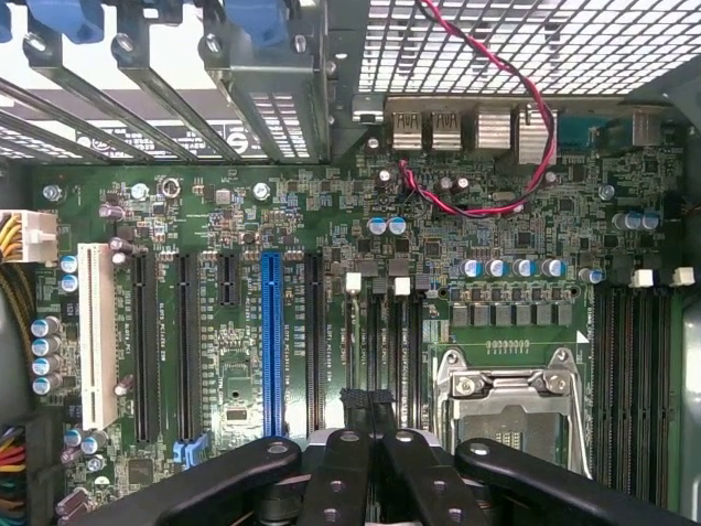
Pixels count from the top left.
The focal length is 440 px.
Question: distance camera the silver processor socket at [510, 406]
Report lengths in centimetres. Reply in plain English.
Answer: It's roughly 21.5 centimeters from the lens.

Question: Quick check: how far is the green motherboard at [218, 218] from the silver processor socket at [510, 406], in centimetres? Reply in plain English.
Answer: roughly 17.2 centimeters

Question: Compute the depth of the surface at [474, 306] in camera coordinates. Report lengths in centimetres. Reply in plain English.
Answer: I'd say 21.2 centimeters.

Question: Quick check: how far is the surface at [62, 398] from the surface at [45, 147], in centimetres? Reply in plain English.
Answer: 12.1 centimeters

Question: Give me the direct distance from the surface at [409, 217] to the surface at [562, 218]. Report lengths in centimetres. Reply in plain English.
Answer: Roughly 7.8 centimeters in a straight line.

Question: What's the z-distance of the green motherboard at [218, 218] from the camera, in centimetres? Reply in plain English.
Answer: The depth is 21.2 centimeters.

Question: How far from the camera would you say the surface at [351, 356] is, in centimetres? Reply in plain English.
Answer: About 21.4 centimeters.

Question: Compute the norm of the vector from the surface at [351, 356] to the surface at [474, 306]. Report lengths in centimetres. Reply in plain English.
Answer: Roughly 6.5 centimeters.

